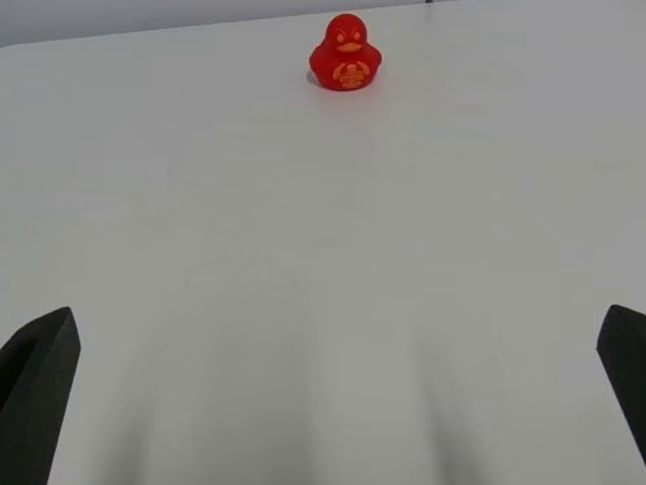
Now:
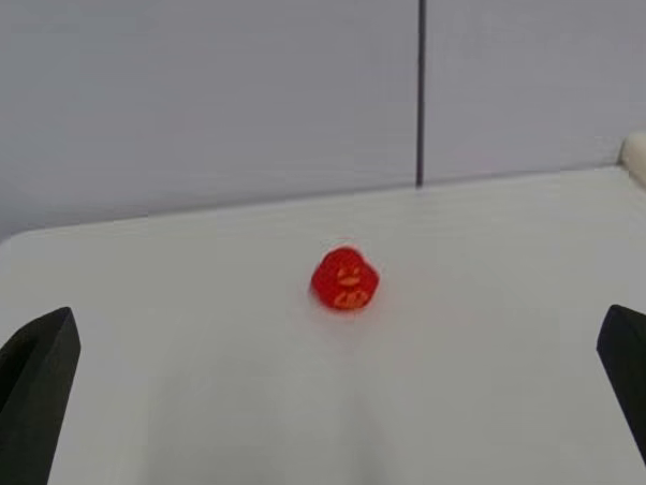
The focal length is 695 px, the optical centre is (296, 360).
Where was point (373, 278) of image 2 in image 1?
[376, 55]
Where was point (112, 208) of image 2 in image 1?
[103, 21]
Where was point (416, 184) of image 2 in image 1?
[426, 0]
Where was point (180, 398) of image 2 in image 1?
[163, 155]
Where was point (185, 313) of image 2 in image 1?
[173, 96]
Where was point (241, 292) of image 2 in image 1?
[235, 81]
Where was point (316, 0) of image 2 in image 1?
out of view
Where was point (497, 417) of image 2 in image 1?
[503, 164]
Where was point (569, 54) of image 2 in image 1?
out of view
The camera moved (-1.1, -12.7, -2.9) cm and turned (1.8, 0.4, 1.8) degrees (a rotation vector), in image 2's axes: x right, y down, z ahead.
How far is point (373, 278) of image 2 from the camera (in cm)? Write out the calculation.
Same point in image 1: (376, 55)
Lens distortion: small
Without the rotation = (376, 55) rotated by (-1.8, -0.4, -1.8) degrees = (361, 79)
Parallax in y = 79 - 278 = -199 px
Pixels from centre = 79 - 360 = -281 px
Depth = (focal length * move down - pixels from centre * move ahead) / parallax = (695 * (-12.7) - (-281) * (-2.9)) / (-199) = (-8826.5 - 814.9) / (-199) = -9641.4 / (-199) = 48.4 cm
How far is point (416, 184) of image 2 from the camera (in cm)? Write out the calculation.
Same point in image 1: (426, 0)
Lens distortion: small
Without the rotation = (426, 0) rotated by (-1.8, -0.4, -1.8) degrees = (408, 24)
Parallax in y = 24 - 184 = -160 px
Pixels from centre = 24 - 360 = -336 px
Depth = (focal length * move down - pixels from centre * move ahead) / parallax = (695 * (-12.7) - (-336) * (-2.9)) / (-160) = (-8826.5 - 974.4) / (-160) = -9800.9 / (-160) = 61.3 cm
